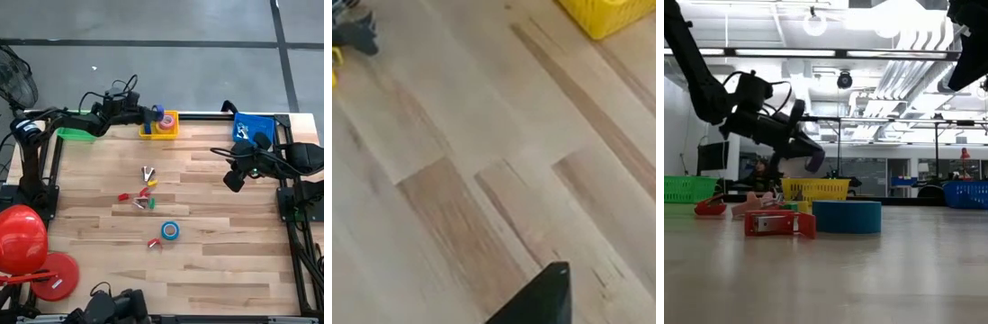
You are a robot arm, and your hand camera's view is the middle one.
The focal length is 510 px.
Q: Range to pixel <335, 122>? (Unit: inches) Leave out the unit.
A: 14
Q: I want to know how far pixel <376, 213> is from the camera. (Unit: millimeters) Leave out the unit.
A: 325
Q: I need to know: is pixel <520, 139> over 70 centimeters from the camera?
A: no
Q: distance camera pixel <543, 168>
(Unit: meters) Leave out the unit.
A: 0.34
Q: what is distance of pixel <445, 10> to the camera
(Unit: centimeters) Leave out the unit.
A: 40
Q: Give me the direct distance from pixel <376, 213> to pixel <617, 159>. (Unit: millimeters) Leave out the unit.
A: 161
